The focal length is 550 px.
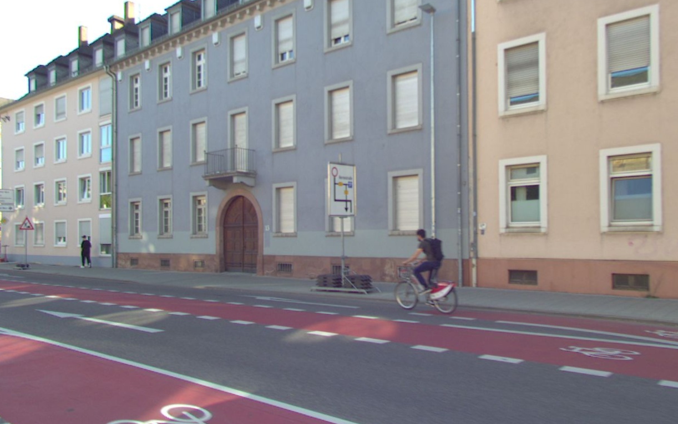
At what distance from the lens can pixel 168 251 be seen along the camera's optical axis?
27604 mm

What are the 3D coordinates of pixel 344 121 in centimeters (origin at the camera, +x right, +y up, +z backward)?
(18, 324, -2063)

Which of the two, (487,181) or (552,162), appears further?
(487,181)

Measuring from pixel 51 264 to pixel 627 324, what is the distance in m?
35.4

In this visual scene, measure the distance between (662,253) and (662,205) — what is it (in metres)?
1.16

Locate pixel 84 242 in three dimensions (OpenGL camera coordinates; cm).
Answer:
(-1477, -175, -3167)

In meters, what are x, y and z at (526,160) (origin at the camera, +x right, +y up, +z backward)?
(5.37, 1.44, -16.07)

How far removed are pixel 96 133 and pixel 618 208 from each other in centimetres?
2866

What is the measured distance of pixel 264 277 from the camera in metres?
22.7

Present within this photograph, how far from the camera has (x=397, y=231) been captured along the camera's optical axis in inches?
737

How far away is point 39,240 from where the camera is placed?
37301mm

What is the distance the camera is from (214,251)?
2518 cm

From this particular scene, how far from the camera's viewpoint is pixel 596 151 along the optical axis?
14871mm

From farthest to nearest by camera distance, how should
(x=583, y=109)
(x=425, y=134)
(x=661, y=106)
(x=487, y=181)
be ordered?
1. (x=425, y=134)
2. (x=487, y=181)
3. (x=583, y=109)
4. (x=661, y=106)

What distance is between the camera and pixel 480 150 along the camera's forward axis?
55.8ft

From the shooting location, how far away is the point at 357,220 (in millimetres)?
19930

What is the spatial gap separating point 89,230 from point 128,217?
15.2 feet

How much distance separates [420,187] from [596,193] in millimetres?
5394

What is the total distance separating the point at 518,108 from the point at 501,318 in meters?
7.59

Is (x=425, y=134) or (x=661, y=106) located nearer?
(x=661, y=106)

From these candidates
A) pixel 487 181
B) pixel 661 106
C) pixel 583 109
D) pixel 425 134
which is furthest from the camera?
pixel 425 134

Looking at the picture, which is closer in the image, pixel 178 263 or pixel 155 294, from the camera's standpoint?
pixel 155 294

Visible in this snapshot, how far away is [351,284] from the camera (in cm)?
1880
